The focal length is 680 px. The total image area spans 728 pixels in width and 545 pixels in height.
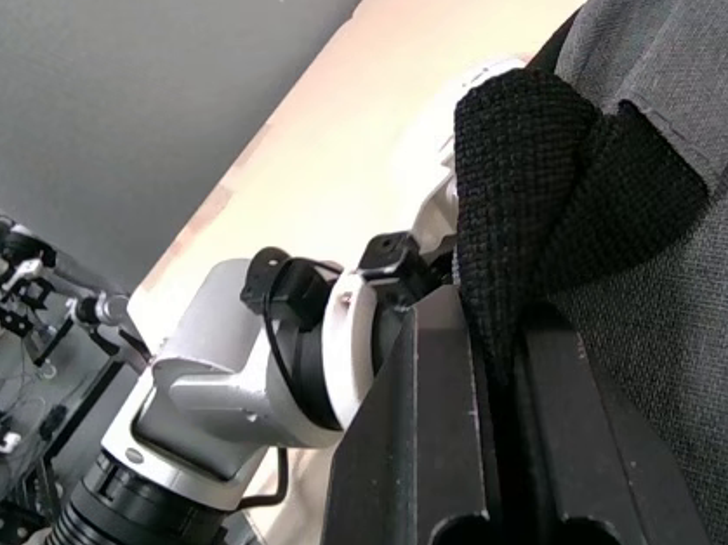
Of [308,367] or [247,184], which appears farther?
[247,184]

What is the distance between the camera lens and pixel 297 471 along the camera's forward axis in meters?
0.34

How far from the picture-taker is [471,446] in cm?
6.4

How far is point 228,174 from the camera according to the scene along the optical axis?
0.71 meters

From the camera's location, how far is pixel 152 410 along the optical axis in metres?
0.24

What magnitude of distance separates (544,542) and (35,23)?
0.70 meters

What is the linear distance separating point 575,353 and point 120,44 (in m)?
0.69

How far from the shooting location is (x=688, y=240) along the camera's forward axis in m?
0.10

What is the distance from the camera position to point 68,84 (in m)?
0.66

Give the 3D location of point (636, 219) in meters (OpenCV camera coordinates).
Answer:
(0.040, -0.008, 0.098)

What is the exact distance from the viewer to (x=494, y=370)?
0.08 metres

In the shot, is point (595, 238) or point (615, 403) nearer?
point (615, 403)

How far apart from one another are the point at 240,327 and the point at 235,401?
0.02 metres

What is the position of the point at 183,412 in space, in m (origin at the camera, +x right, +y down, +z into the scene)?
(-0.060, 0.046, 0.235)

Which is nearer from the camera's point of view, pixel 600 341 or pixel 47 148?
pixel 600 341

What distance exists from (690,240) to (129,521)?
0.22 m

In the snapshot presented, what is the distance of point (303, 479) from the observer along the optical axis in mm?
325

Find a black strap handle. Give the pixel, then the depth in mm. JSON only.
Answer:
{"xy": [525, 169], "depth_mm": 92}
